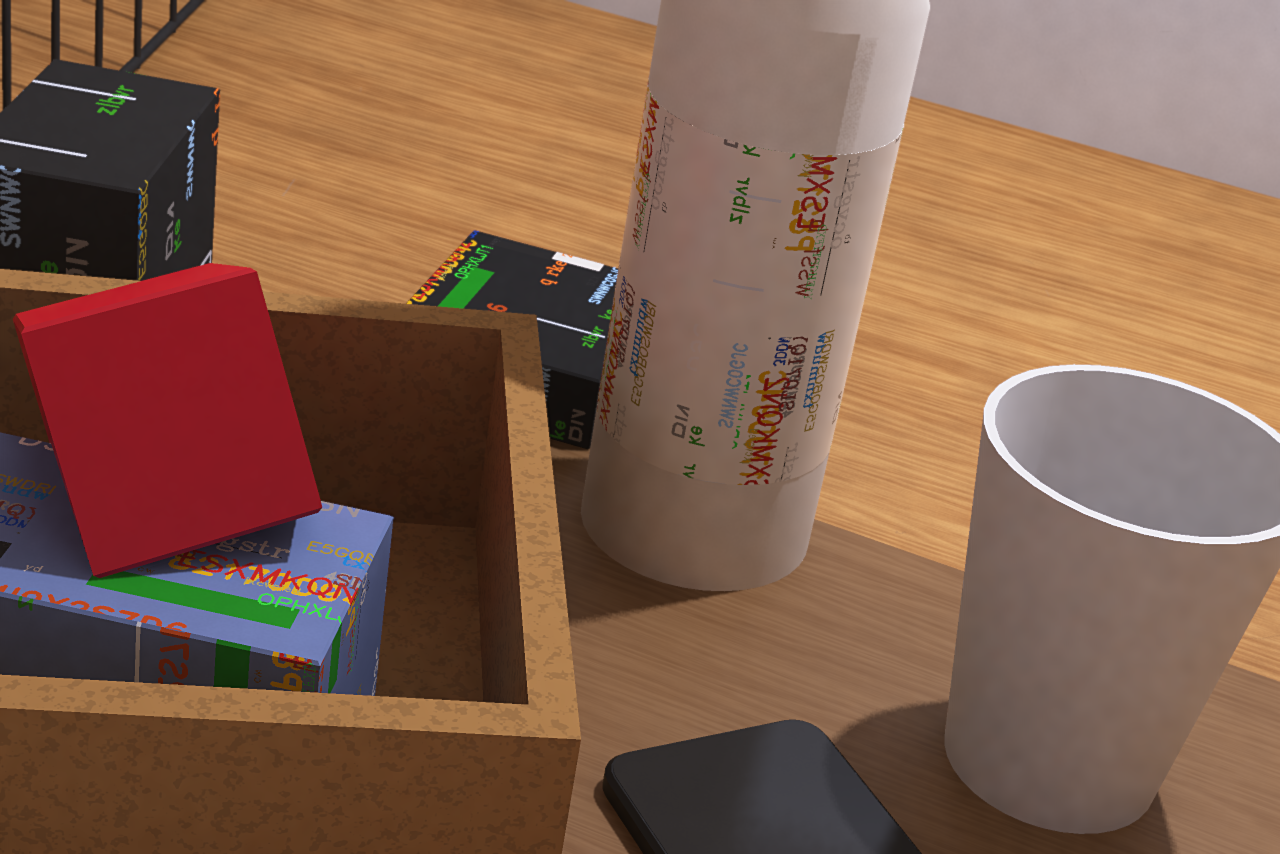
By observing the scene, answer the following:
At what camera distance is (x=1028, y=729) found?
567 millimetres

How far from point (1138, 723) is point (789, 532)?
0.14 meters

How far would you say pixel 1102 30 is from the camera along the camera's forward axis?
1013 mm

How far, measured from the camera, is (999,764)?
579mm

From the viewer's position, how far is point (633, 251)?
624 millimetres

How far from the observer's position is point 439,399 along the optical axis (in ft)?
2.10

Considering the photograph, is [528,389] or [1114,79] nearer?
[528,389]

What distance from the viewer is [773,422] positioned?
24.79 inches

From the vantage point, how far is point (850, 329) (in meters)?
0.63

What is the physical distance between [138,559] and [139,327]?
56mm

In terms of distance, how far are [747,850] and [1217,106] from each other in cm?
58.9

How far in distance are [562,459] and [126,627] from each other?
0.794 feet

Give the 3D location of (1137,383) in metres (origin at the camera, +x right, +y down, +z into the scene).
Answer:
(0.141, -0.012, 0.592)

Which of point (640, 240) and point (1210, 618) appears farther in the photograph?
point (640, 240)

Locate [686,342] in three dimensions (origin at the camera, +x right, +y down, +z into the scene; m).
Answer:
(0.014, -0.025, 0.617)

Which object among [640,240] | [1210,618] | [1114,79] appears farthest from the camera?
[1114,79]

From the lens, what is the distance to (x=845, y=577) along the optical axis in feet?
2.22

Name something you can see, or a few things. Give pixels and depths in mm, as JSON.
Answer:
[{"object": "cup", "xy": [1099, 595], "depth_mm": 533}]
